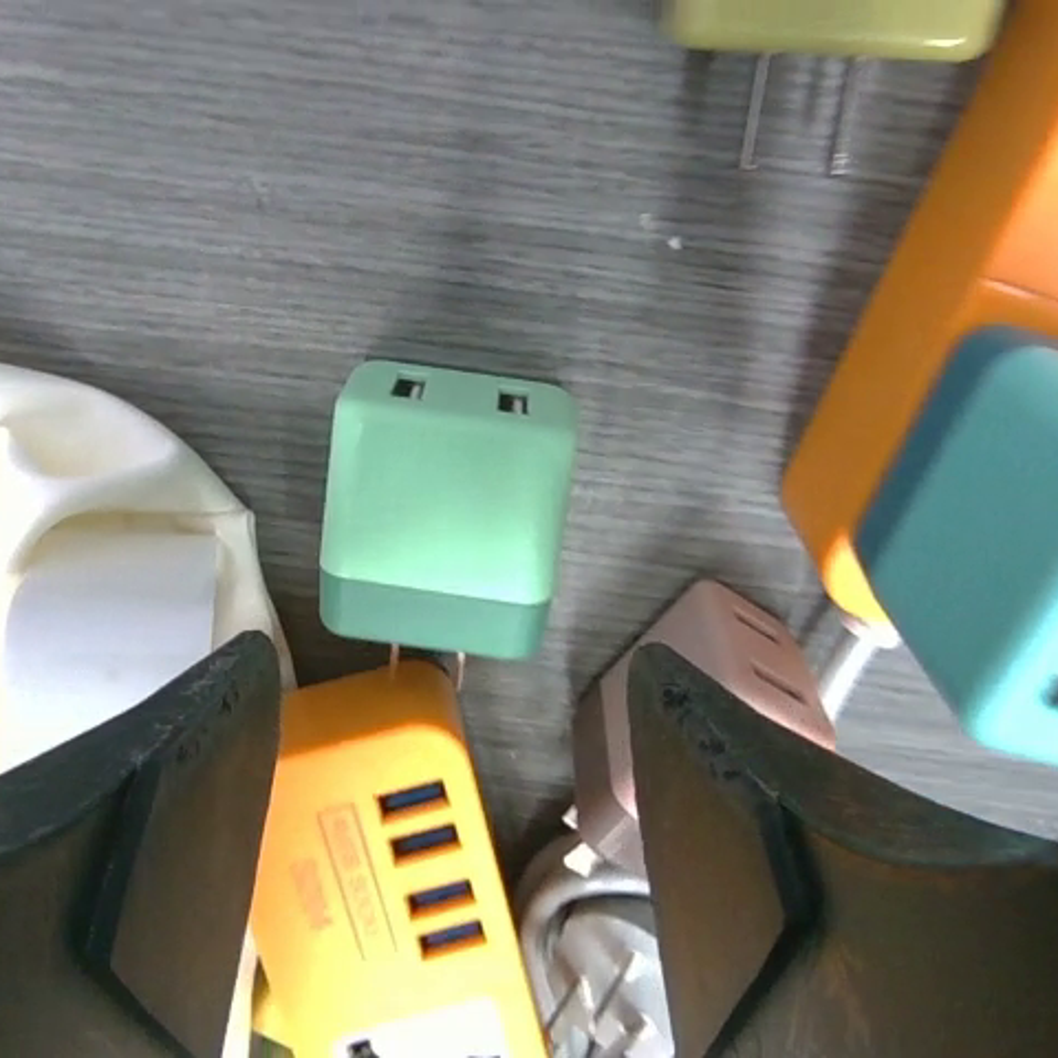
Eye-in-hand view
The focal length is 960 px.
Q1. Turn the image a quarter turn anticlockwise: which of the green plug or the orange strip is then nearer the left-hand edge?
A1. the green plug

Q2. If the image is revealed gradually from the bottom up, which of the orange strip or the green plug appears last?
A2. the green plug

